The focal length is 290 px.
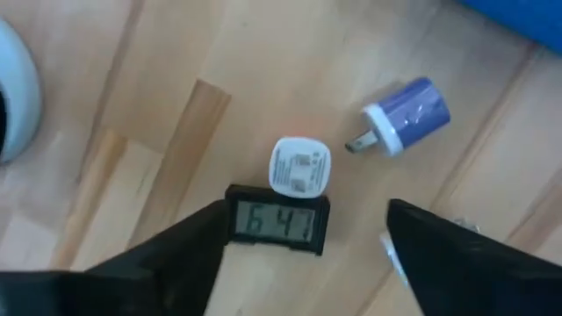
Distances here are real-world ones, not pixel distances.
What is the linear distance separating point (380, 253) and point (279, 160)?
0.10m

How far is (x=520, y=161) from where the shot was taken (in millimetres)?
170

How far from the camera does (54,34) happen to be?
163 mm

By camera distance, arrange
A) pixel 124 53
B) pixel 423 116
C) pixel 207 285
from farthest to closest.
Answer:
1. pixel 124 53
2. pixel 423 116
3. pixel 207 285

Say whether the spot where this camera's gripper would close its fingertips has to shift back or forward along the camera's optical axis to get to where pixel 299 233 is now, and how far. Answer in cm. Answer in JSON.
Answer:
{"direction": "forward", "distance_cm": 6.0}

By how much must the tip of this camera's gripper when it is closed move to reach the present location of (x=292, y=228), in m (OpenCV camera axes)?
(-0.005, 0.021, 0.060)

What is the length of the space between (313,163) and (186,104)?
0.09m

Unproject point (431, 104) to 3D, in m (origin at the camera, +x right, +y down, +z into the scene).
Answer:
(0.073, -0.028, 0.140)

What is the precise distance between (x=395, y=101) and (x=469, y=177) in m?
0.08

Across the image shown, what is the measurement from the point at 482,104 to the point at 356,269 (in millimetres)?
126

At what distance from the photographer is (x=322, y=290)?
193 millimetres

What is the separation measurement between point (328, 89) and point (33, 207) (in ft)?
0.68

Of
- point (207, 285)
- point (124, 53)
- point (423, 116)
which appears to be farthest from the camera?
point (124, 53)

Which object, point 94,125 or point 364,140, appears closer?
point 364,140

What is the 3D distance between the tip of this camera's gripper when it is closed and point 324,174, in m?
0.04

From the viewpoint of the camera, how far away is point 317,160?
5.59 inches

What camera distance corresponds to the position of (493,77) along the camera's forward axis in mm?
160

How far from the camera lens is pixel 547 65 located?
15.8cm

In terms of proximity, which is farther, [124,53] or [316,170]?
[124,53]

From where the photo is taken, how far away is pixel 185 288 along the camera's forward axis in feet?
0.23

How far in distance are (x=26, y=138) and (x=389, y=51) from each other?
0.712 ft

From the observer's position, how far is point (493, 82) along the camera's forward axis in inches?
6.33

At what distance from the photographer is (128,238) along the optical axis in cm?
18.9

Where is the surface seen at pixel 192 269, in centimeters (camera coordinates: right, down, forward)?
(-2.4, 2.8, 7.4)

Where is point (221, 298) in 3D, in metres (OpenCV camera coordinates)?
(-0.043, 0.095, 0.196)

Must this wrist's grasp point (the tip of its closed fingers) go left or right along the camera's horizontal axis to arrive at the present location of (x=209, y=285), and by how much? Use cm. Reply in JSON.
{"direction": "left", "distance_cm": 3.3}

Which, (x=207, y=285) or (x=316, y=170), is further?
(x=316, y=170)
